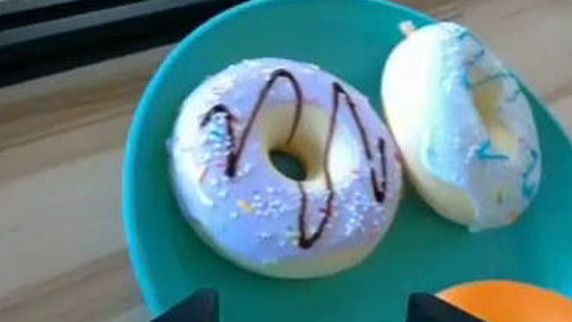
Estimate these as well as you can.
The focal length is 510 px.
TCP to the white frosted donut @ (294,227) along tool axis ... 51 millimetres
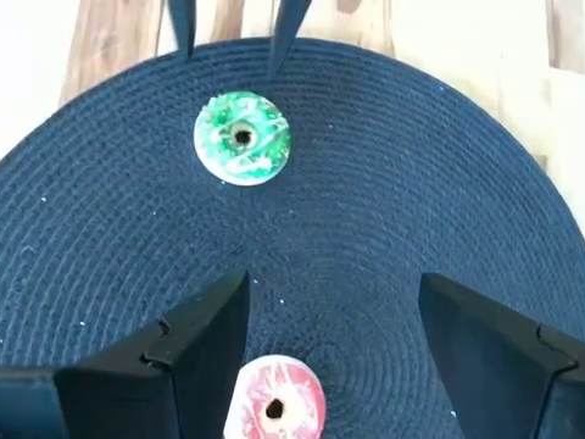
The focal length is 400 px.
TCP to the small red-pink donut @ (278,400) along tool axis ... 44 millimetres
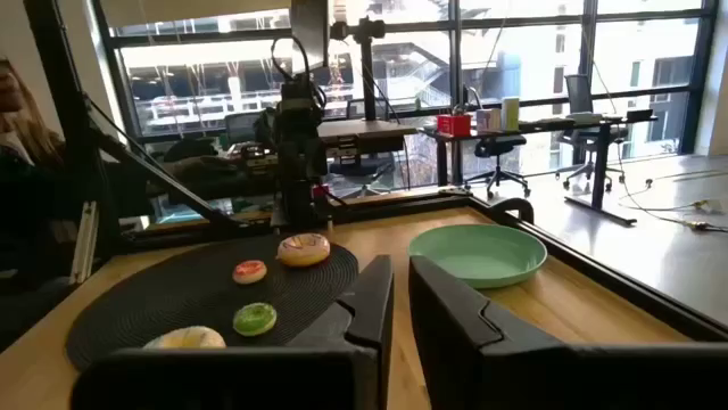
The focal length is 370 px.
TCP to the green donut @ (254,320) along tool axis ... 250 millimetres
